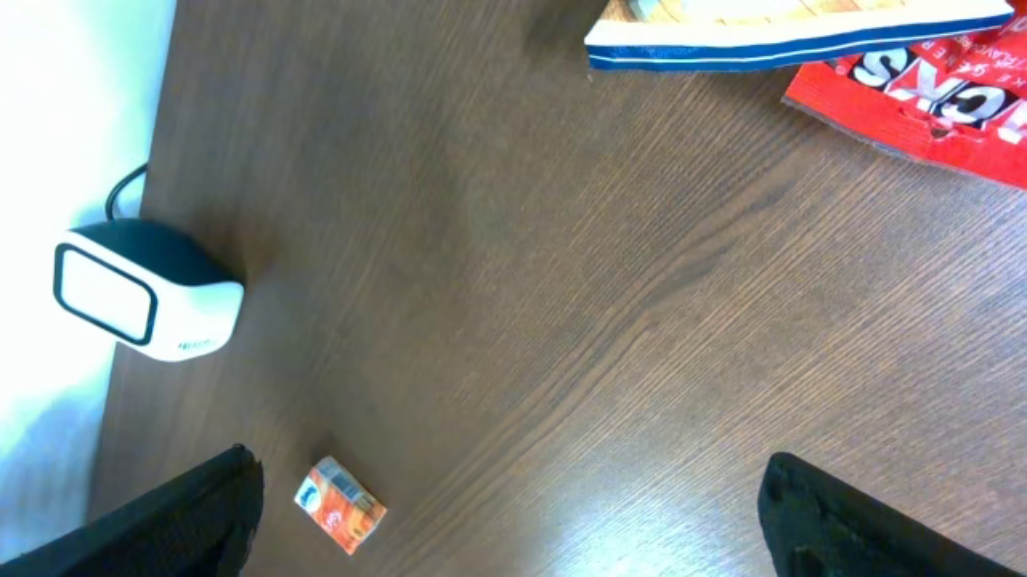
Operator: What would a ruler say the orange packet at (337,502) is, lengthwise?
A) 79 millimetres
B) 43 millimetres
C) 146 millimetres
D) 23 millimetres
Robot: A)
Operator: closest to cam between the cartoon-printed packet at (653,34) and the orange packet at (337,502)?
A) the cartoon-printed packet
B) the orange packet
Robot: A)
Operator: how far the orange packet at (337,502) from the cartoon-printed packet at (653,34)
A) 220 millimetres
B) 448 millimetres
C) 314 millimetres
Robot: B)
